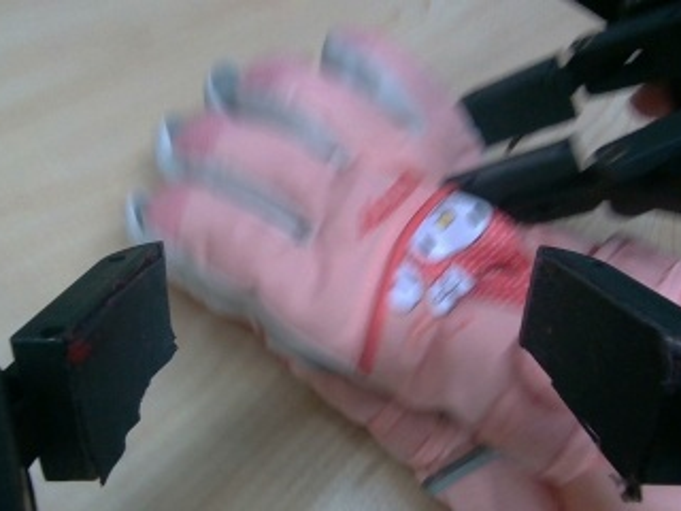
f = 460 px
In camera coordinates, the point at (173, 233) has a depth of 0.140 meters.
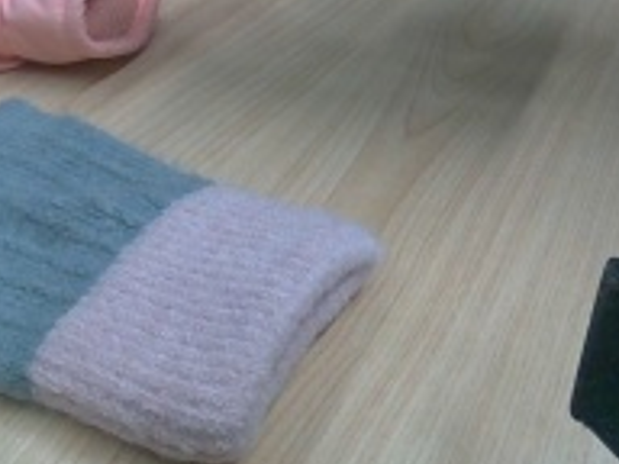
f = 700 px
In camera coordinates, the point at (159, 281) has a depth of 0.163 meters.
